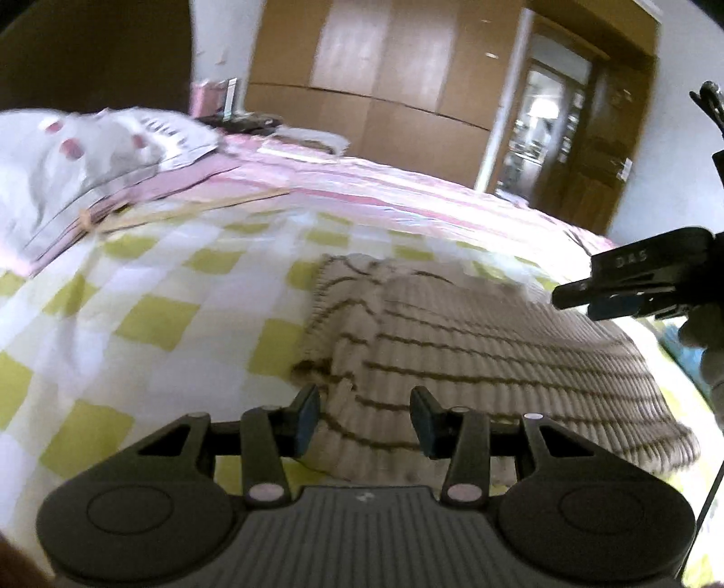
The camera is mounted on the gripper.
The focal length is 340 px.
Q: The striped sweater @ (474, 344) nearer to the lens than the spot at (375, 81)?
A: yes
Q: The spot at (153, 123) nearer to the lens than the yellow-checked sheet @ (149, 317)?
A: no
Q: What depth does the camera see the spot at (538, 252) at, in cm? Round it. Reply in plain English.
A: Measured from the camera, the spot at (538, 252) is 65 cm away.
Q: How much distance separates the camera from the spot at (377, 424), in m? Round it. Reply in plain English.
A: The distance from the camera to the spot at (377, 424) is 0.19 m.
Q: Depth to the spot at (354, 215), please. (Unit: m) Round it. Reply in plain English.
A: In camera coordinates, the spot at (354, 215) has a depth of 0.56 m.
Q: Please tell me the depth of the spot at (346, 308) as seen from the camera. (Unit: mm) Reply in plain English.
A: Seen from the camera, the spot at (346, 308) lies at a depth of 250 mm.
